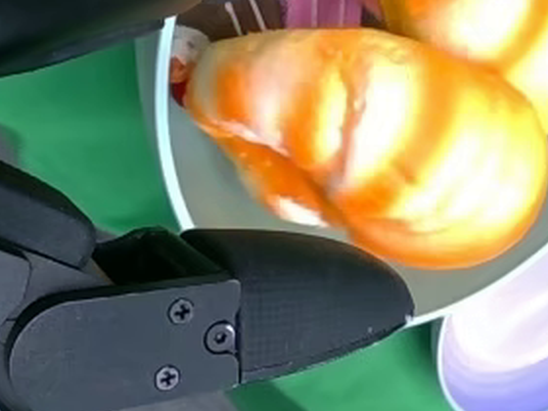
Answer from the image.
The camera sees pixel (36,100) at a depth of 27.8 cm.
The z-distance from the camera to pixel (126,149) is 30.6 cm.
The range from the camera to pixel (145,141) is 30.9 cm.
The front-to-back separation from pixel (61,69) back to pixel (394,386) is 18.1 cm.
